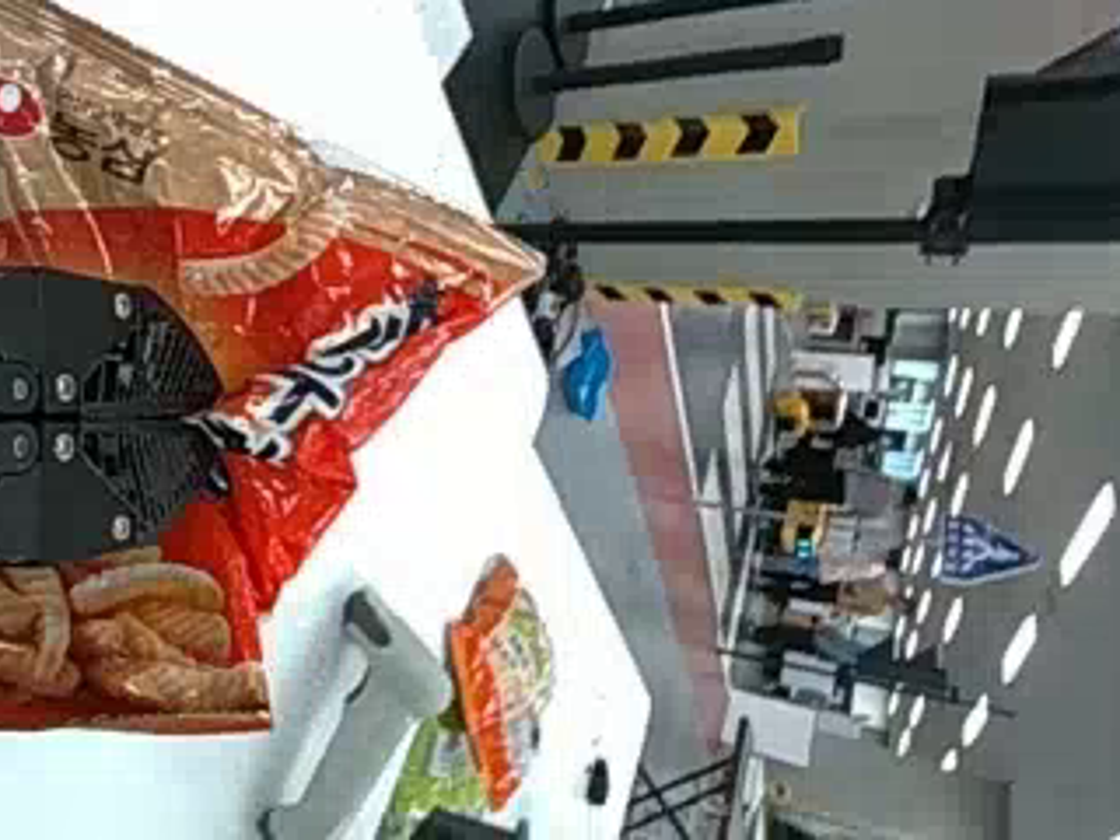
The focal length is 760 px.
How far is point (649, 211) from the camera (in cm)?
237.1
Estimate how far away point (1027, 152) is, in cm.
128.9
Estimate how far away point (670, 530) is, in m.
4.93
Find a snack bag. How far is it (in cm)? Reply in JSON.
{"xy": [498, 638], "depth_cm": 69.0}
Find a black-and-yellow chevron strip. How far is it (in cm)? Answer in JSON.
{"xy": [747, 134], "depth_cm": 216.5}
